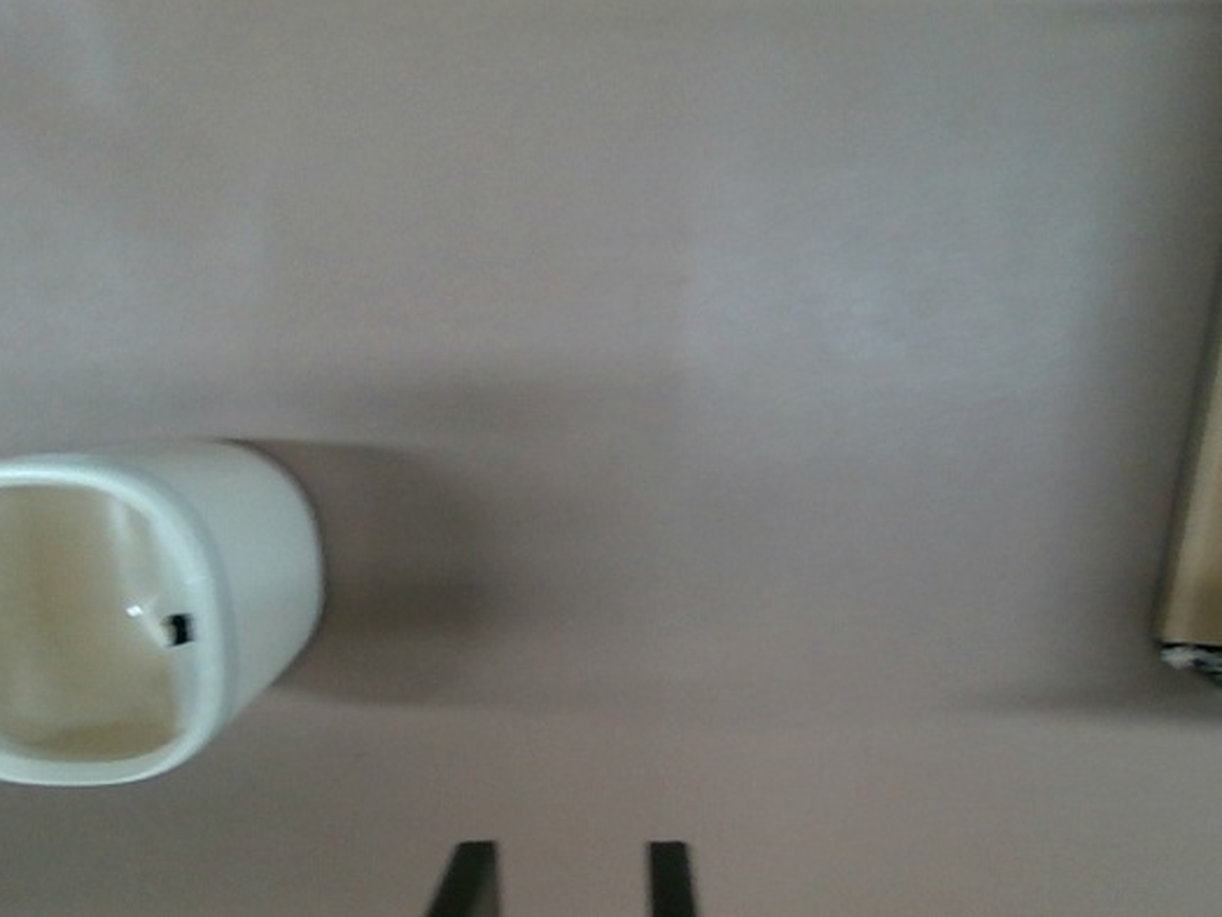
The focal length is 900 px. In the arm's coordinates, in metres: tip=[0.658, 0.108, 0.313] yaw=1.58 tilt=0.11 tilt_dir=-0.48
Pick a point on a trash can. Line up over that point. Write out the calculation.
Trash can: pixel (57, 675)
Going straight down, the gripper lands at: (650, 524)
Error right in the image ~ -0.250 m
Error up in the image ~ -0.042 m
Image right, in the arm's axes = (cos(yaw), sin(yaw)) = (cos(1.58), sin(1.58)) = (-0.009, 1.000)
Image up, in the arm's axes = (-sin(yaw), cos(yaw)) = (-1.000, -0.009)
Move = error right * image right + error up * image up = -0.250 * (-0.009, 1.000) + (-0.042) * (-1.000, -0.009) = (0.044, -0.250) m
New position = tip + move = (0.658, 0.108) + (0.044, -0.250) = (0.702, -0.142) m
Length of the move = sqrt(0.044**2 + (-0.250)**2) = 0.254 m
Lined up already (within 0.02 m)? 0.254 >= 0.02, so no
